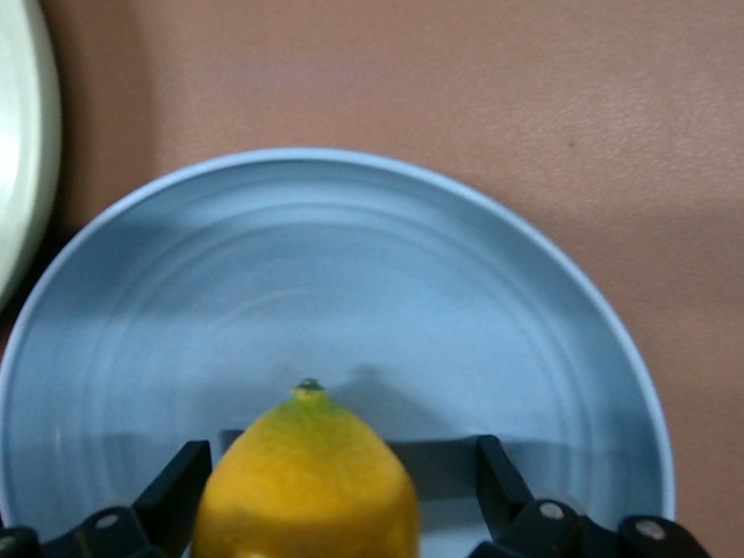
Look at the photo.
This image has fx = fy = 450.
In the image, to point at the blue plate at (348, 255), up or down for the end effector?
The gripper should go up.
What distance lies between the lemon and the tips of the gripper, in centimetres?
Approximately 6.2 cm.
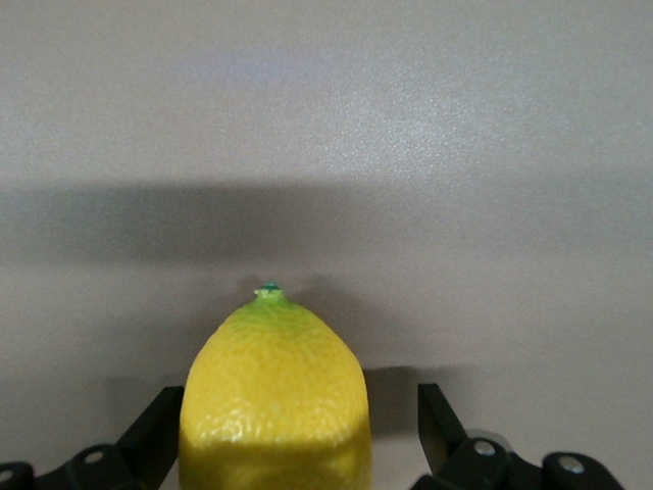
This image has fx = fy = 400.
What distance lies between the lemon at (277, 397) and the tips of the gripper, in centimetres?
Approximately 6.7 cm.
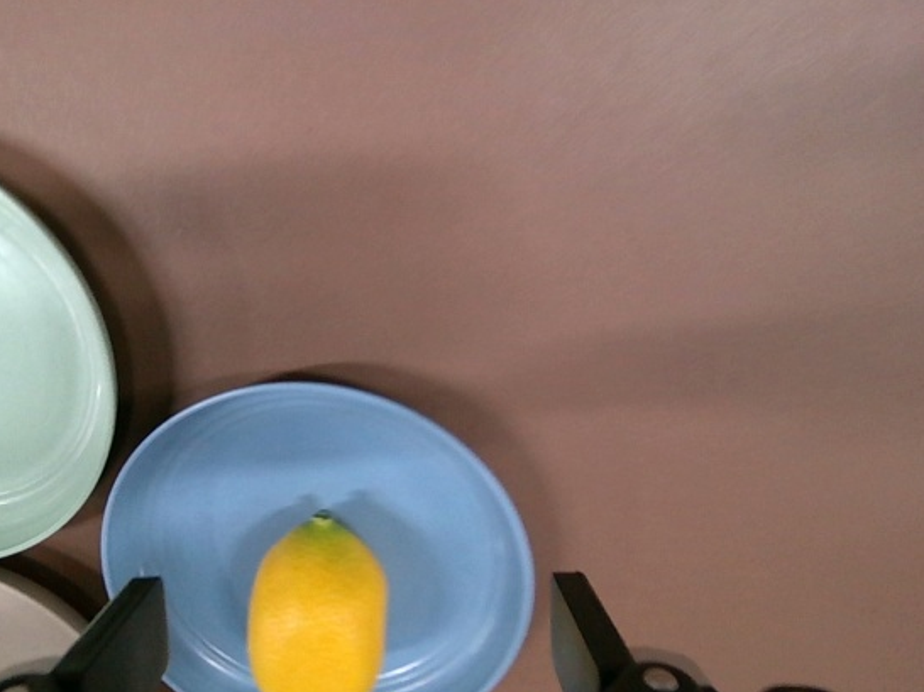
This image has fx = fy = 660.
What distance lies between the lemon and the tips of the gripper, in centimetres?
Approximately 11.1 cm.
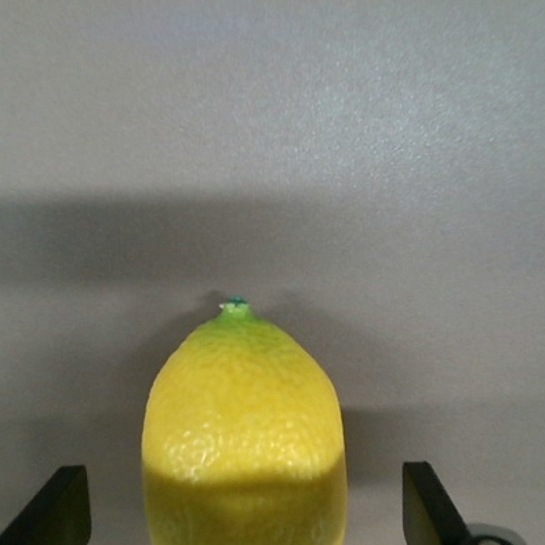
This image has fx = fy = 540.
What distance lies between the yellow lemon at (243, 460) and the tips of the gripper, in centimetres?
Approximately 4.0 cm.
